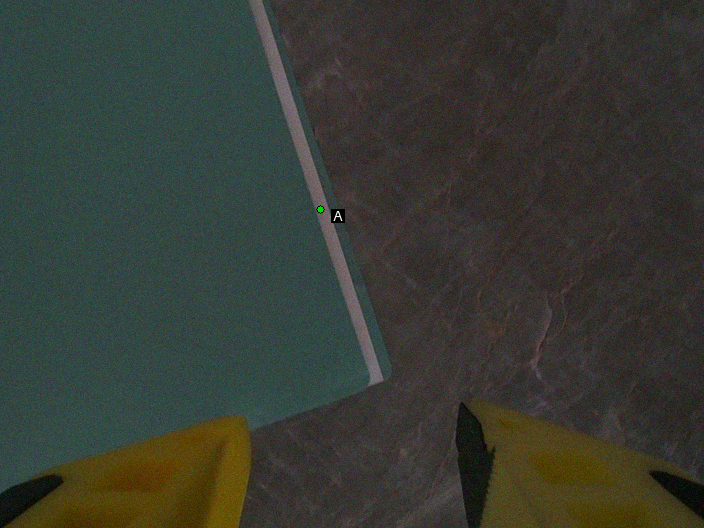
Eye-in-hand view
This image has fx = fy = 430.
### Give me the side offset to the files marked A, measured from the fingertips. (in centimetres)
1.7 centimetres left

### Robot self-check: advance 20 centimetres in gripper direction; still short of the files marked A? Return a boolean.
False

